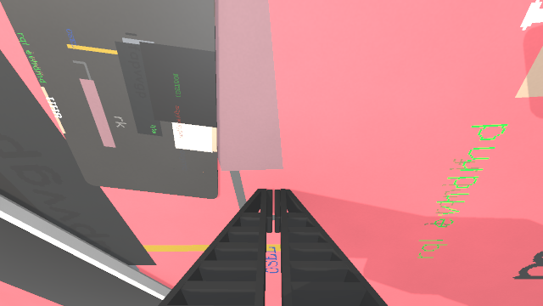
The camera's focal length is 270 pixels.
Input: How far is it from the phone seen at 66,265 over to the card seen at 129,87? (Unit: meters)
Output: Around 0.120 meters, point to point.
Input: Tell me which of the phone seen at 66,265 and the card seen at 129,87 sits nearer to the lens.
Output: The card, by the look of it.
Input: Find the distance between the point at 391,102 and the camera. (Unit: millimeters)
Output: 81 millimeters or so.
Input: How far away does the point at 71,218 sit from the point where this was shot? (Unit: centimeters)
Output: Depth: 12.9 centimeters.
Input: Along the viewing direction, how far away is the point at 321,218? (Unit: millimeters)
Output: Looks like 119 millimeters.
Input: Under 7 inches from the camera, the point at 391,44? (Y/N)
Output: Y
